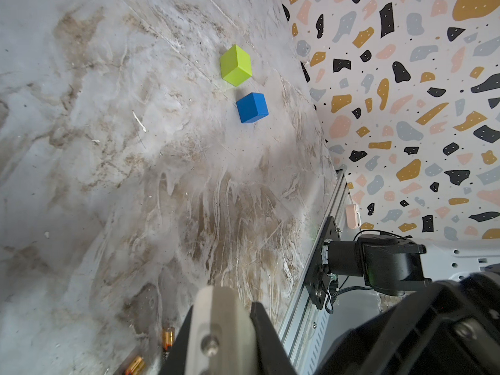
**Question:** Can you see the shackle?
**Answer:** no

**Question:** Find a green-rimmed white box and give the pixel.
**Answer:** not in the image

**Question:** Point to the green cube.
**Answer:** (235, 65)

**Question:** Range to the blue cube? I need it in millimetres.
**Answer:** 290

